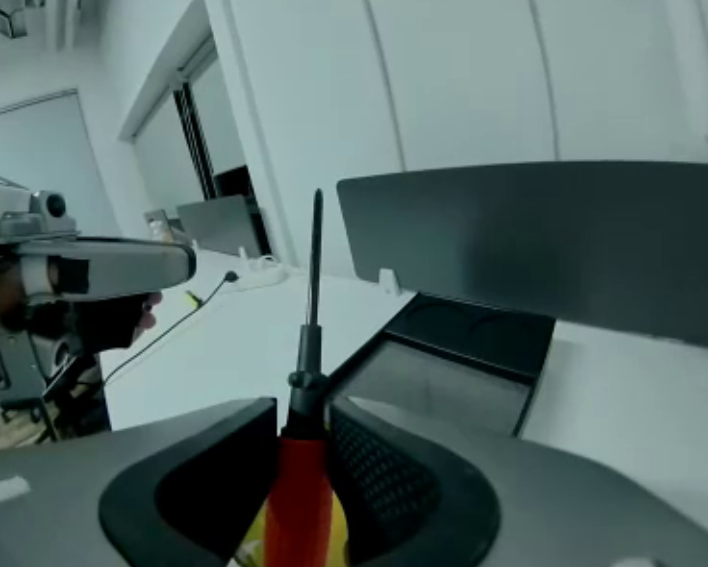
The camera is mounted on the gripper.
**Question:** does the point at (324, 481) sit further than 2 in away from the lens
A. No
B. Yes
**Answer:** B

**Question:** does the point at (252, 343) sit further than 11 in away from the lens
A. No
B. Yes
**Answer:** B

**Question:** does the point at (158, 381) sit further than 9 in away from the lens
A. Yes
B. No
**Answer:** A

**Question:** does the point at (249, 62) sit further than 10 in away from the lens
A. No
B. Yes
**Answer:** B

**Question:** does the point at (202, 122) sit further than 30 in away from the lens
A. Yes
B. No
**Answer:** A

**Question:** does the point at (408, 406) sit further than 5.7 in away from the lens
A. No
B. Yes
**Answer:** B

